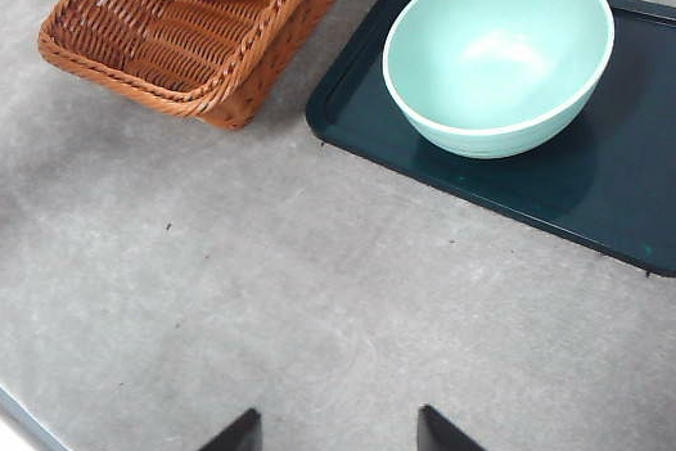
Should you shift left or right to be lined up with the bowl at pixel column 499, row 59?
right
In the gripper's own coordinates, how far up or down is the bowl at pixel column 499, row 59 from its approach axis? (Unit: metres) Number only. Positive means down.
-0.073
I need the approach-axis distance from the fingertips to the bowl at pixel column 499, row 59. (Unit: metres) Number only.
0.290
